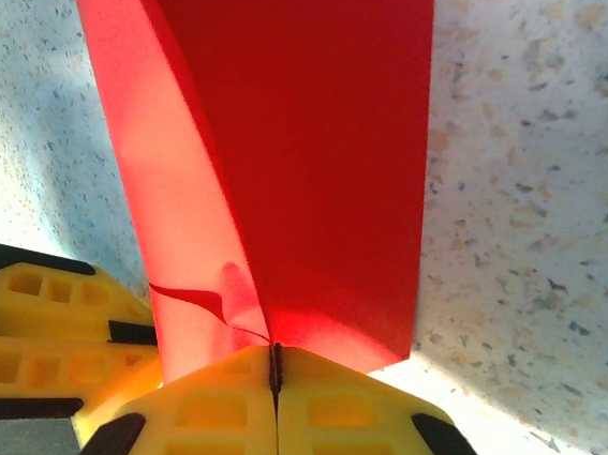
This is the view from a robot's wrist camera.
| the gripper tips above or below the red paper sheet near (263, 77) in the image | below |
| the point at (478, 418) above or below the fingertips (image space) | below |
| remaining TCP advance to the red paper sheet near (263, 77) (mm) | 11 |
